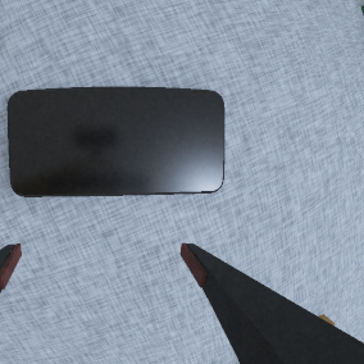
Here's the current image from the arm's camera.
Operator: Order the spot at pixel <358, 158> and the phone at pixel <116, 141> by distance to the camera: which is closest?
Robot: The nearer one is the phone at pixel <116, 141>.
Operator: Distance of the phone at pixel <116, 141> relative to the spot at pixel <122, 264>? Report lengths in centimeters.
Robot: About 9 cm.
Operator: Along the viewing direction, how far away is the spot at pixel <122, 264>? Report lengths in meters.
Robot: I'd say 0.19 m.
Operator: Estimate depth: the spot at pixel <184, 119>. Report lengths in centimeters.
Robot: That's 18 cm.
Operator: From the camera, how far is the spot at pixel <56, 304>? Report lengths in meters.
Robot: It's about 0.18 m away.
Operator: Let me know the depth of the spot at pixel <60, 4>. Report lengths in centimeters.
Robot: 15 cm.
